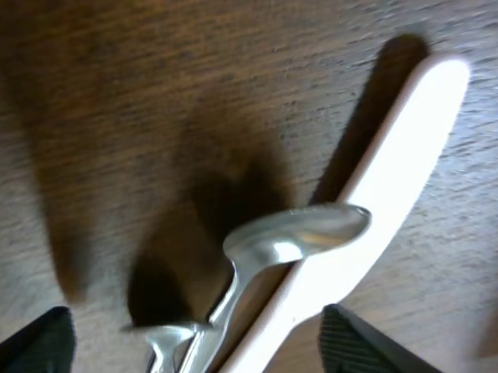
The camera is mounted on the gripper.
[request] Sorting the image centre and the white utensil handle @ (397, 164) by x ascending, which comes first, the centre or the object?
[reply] the centre
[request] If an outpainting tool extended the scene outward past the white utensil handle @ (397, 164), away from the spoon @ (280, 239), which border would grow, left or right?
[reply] right
